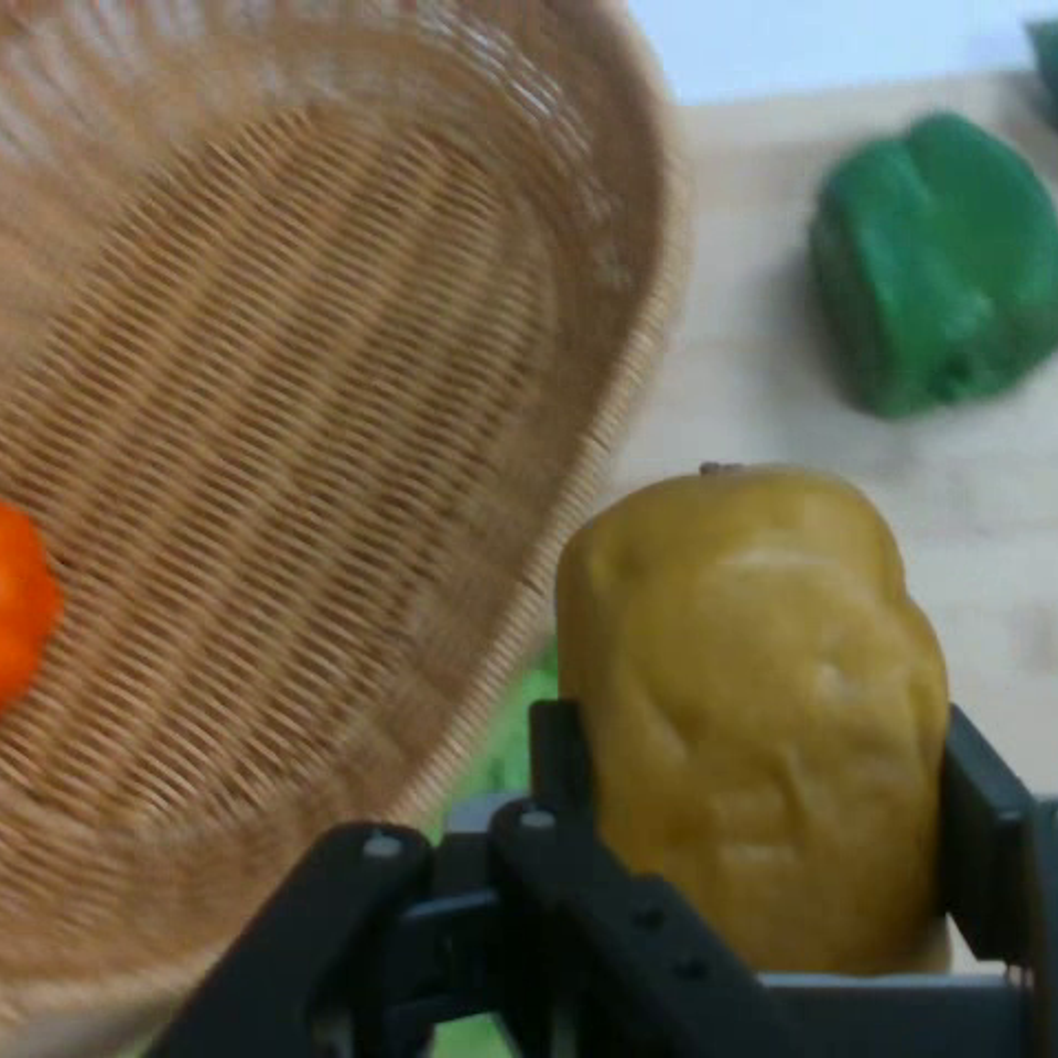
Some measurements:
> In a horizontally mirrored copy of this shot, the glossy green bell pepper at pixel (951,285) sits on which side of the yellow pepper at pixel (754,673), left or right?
Left
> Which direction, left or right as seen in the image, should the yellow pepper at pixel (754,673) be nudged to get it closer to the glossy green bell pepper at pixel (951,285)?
Right
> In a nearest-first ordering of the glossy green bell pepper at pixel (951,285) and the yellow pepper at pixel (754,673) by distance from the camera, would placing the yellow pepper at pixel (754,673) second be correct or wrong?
Wrong
